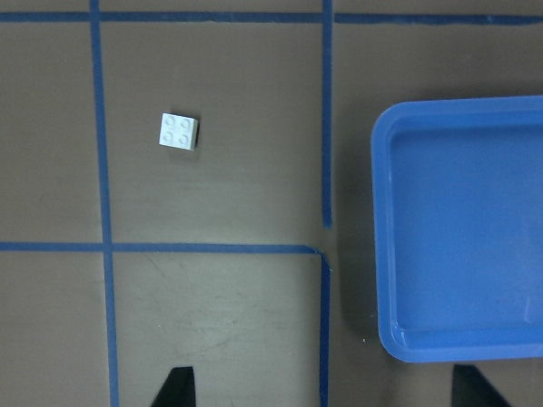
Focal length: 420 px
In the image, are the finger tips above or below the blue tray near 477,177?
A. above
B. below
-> B
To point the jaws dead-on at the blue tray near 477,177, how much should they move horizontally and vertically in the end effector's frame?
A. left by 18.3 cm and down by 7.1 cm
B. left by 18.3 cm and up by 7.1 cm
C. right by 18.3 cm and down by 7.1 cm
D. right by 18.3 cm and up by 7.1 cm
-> D
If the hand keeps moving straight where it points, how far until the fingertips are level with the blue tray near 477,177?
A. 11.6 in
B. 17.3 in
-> A
